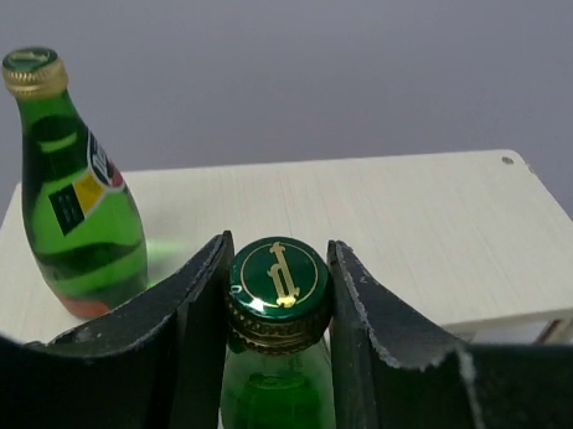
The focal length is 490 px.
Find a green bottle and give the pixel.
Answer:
[274, 418]

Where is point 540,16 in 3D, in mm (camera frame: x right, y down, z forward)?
(302, -235, 552)

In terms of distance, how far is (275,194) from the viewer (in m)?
0.452

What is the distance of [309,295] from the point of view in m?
0.097

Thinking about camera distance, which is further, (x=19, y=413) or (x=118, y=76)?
(x=118, y=76)

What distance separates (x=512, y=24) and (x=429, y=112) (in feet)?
0.466

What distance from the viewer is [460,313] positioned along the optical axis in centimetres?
36.9

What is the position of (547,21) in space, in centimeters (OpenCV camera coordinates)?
(31.4, -23.2, 55.8)

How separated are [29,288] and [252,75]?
32.2 cm

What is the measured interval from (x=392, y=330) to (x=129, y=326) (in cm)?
4.3

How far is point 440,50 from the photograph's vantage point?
1.853 ft

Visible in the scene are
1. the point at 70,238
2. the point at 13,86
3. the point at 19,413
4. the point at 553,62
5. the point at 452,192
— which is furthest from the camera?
the point at 553,62

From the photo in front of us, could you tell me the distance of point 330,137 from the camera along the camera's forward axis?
634 millimetres

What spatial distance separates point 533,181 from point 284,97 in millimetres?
292

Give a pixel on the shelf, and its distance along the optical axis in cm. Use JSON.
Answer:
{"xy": [428, 216], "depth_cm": 44.0}

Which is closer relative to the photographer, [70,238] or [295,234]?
[70,238]

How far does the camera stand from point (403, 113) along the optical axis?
2.046 ft

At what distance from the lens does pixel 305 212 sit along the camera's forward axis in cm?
43.7

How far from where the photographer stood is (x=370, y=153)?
66.4 centimetres
